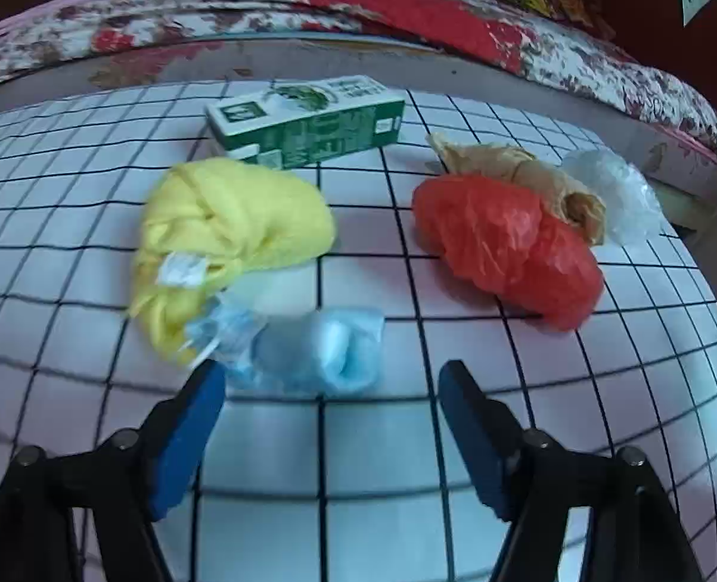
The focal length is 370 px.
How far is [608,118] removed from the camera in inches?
16.50

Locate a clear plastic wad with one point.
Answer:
(614, 196)

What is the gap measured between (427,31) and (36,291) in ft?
1.459

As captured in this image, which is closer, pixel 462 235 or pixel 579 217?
pixel 462 235

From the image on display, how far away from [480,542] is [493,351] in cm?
8.7

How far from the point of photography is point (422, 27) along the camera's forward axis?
33.8cm

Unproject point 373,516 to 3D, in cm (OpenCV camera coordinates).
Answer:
(0.7, 8.1, 11.3)

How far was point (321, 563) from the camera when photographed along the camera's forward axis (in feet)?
0.329

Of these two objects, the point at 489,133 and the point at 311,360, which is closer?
the point at 311,360

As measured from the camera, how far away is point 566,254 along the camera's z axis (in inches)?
5.71

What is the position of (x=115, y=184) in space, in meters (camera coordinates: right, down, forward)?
(-0.161, -0.070, 0.197)

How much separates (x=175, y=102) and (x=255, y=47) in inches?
5.02

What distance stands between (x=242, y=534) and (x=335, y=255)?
136 mm

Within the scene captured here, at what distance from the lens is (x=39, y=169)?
19.8cm

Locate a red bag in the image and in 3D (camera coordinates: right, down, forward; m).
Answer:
[509, 247], at (0.063, -0.017, 0.142)

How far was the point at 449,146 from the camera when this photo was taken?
0.225 metres

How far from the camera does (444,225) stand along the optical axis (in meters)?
0.151

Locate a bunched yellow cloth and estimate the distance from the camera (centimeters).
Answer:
[226,235], 13.4 centimeters

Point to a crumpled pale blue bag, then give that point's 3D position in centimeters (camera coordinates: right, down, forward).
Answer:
[316, 348], at (-1.2, 1.7, 10.3)

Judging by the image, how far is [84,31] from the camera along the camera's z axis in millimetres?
266

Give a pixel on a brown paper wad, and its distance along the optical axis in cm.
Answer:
[524, 179], 16.6 cm

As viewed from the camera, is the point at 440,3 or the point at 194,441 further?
the point at 440,3
